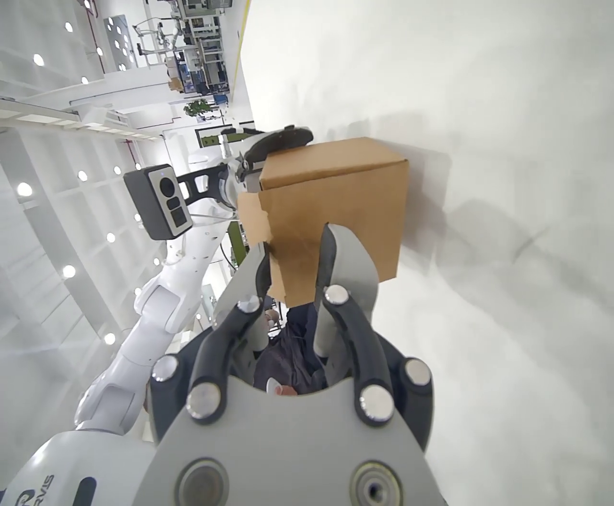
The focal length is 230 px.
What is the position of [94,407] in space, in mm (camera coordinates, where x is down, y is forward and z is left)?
(344, 409, 410)

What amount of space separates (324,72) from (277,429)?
26.3 centimetres

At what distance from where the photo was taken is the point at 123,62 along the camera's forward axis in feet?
15.07

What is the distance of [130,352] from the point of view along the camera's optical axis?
43.4 cm

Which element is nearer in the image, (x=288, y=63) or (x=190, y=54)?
(x=288, y=63)

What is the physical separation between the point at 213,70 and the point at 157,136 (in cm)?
288.7

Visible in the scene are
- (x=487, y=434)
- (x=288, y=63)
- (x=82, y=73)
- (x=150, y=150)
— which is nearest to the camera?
(x=487, y=434)

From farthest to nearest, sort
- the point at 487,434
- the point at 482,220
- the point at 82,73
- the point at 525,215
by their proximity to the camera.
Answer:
the point at 82,73 > the point at 487,434 > the point at 482,220 > the point at 525,215

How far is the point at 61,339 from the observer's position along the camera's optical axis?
3380 millimetres

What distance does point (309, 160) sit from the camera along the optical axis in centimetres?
13.9

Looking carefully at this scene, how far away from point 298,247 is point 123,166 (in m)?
7.51

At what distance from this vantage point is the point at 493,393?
0.414ft

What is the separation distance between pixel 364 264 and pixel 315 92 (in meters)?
0.23

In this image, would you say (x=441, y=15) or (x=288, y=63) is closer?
(x=441, y=15)

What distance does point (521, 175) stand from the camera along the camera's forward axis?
0.287 feet

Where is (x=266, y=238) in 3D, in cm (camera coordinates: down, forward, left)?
(0.0, 13.0, 1.9)

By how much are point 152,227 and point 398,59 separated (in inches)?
9.47

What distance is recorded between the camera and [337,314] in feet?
0.26

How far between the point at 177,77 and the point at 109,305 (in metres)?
4.73

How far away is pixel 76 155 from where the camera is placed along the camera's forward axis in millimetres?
4477

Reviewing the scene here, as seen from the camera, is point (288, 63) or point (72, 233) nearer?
point (288, 63)

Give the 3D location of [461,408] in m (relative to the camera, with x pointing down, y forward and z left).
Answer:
(0.133, 0.158, -0.125)

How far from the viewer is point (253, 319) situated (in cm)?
7.7
